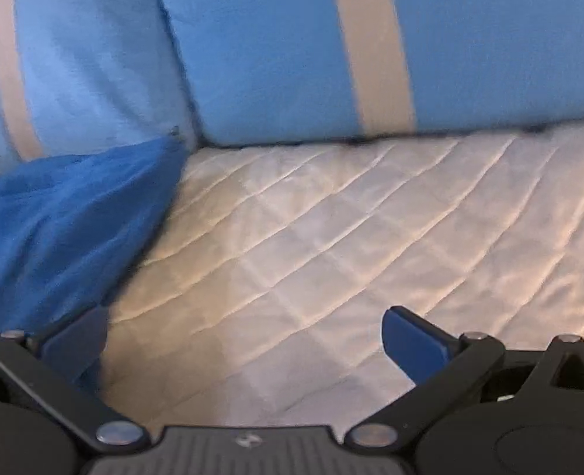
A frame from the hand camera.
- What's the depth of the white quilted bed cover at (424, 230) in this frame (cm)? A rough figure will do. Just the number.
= 28
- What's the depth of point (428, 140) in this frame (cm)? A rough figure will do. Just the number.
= 34
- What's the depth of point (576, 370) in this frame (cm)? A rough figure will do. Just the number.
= 8
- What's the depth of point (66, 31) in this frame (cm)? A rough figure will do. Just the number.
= 35
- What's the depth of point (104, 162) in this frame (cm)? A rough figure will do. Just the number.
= 36
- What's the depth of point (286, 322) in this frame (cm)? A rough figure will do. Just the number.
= 26
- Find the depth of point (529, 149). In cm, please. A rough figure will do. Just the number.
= 29
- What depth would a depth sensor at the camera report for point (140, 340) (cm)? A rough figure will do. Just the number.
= 28
